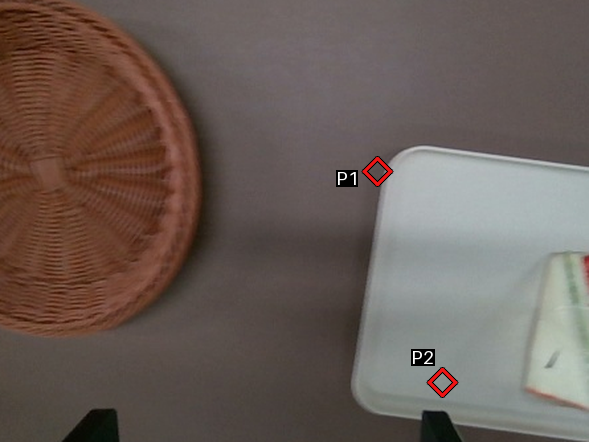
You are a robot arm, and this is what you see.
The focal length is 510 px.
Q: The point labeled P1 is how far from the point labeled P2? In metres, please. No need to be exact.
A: It comes to 0.22m.
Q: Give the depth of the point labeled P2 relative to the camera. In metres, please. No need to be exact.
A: The depth is 0.50m.
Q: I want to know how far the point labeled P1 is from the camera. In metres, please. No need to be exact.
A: That's 0.47m.
